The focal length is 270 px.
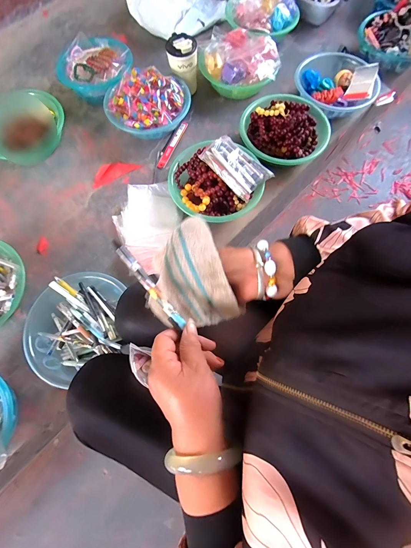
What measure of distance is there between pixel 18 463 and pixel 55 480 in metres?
0.103

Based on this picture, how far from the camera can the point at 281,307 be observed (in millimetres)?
270

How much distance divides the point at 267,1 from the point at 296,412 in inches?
45.61

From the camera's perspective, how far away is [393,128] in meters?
1.053

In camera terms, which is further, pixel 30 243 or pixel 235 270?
pixel 30 243

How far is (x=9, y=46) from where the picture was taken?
40.55 inches

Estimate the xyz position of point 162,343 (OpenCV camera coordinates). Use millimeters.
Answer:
(-45, 73, 281)

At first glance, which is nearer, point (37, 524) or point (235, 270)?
point (235, 270)

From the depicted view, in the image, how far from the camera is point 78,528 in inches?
26.19

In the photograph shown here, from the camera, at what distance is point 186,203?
0.687 meters

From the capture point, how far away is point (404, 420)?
15.8 cm

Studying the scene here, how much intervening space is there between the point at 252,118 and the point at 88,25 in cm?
85.3

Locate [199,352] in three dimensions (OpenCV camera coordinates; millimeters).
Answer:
(-6, 81, 278)

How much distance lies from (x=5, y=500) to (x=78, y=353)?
0.436 meters

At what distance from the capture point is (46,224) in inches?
28.49

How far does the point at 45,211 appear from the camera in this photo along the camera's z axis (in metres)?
0.739

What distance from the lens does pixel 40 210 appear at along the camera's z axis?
738 millimetres

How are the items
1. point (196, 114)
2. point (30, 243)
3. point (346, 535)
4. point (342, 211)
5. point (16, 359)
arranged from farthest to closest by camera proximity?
point (342, 211) > point (196, 114) > point (30, 243) > point (16, 359) > point (346, 535)

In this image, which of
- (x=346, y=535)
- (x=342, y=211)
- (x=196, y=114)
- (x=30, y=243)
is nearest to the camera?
(x=346, y=535)

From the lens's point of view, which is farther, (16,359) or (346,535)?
(16,359)

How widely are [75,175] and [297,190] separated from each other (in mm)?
701

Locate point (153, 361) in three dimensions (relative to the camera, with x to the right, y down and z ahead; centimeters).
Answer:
(-5.2, 8.6, 26.7)

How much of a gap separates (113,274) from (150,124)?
417 millimetres
